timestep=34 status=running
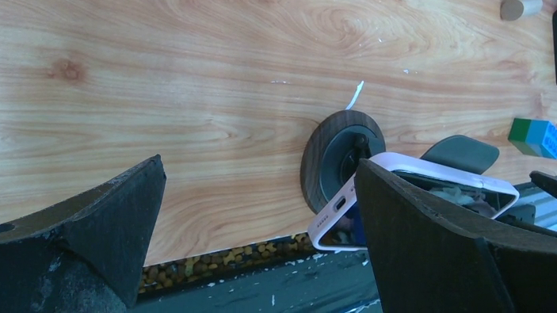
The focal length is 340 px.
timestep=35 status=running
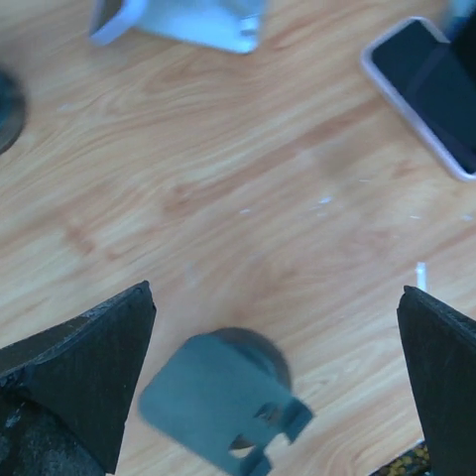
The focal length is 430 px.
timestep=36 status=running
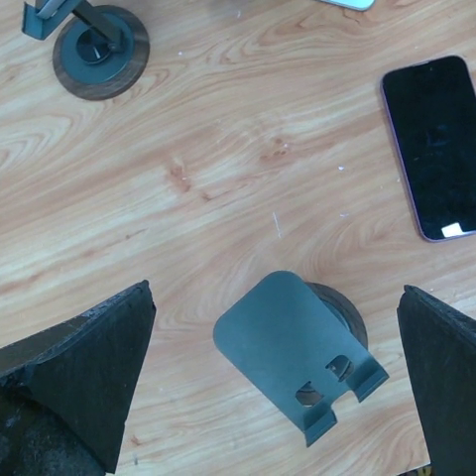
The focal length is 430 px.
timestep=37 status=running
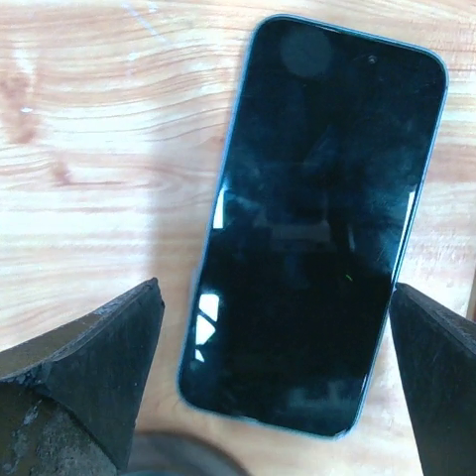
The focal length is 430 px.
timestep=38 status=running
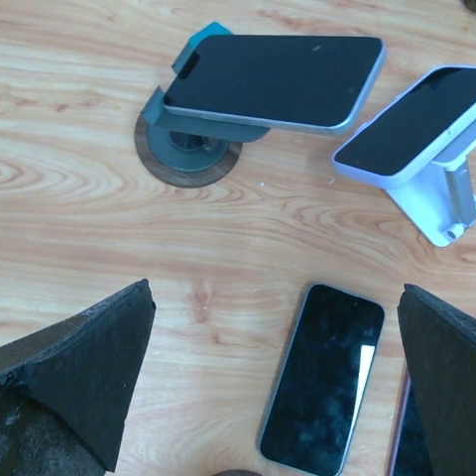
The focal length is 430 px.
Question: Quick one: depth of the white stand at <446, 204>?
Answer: 39.6 centimetres

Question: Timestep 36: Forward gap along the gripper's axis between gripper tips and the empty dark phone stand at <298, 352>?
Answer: 3.6 centimetres

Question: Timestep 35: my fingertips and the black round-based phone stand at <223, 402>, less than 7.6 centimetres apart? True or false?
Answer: false

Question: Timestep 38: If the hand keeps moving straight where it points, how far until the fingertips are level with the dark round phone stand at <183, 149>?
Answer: 21.2 centimetres

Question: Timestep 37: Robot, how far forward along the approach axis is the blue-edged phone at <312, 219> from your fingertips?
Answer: 2.3 centimetres

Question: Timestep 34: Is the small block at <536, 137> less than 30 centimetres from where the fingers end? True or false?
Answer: false

